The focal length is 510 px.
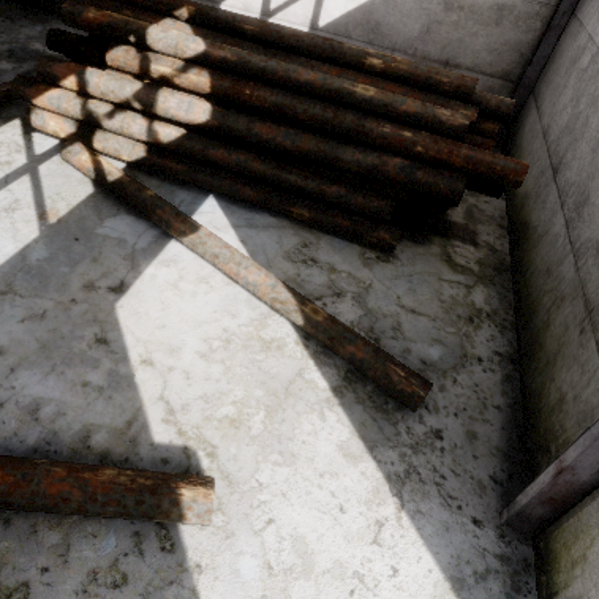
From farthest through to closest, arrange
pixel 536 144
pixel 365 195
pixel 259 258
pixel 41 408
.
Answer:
pixel 536 144, pixel 365 195, pixel 259 258, pixel 41 408

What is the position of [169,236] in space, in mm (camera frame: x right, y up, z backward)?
(-1607, 789, -6011)

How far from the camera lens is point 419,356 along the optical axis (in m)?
5.57

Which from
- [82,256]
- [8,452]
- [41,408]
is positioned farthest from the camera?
[82,256]

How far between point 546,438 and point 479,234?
142 inches

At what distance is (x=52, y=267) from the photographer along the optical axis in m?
5.19

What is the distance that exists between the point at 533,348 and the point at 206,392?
11.1 ft

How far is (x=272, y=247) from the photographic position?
20.7ft

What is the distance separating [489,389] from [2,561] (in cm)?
448

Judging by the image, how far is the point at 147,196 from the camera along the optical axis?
5969 millimetres

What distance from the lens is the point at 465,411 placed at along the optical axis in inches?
204

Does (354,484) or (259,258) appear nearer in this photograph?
(354,484)

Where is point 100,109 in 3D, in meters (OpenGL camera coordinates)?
(-2.72, 2.59, -6.40)

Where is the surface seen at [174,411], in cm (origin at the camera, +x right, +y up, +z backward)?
(-110, -95, -439)

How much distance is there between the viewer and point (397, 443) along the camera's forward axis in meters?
4.74

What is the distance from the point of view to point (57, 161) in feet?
21.6

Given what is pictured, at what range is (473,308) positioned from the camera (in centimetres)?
635

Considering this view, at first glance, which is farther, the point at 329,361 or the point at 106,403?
the point at 329,361

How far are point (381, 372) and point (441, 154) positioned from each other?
2.85 m

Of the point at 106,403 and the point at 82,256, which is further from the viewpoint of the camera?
the point at 82,256

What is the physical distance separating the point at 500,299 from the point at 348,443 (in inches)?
122

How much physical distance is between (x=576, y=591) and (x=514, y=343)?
280cm

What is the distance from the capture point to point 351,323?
18.6 ft
